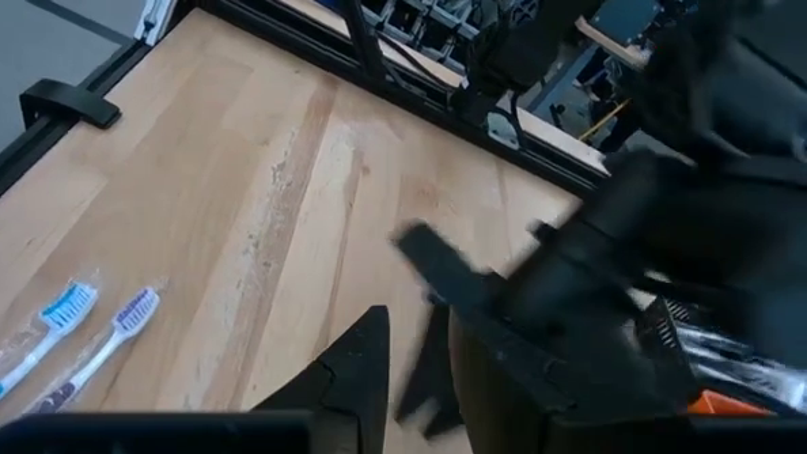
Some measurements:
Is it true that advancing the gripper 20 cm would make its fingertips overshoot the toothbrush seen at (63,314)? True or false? True.
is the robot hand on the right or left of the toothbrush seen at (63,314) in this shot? Right.
